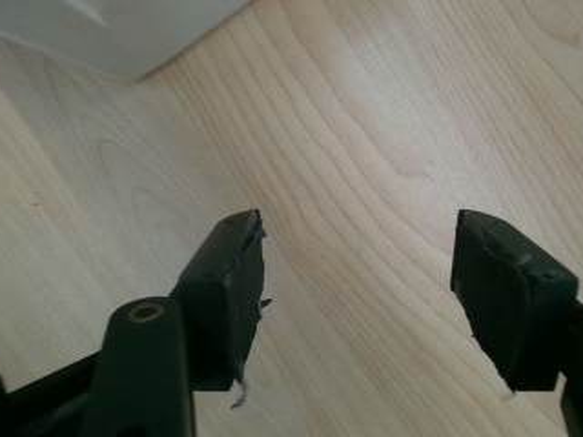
- How far away from the viewer does the surface at [363, 284] sit?
- approximately 202 millimeters
- In the actual world, the surface at [272, 361] is how far from the surface at [582, 133]?
- approximately 196 millimeters
- depth of the surface at [582, 133]
- approximately 183 millimeters
- From where this photo was taken, how far away is the surface at [150, 248]?
- approximately 211 millimeters
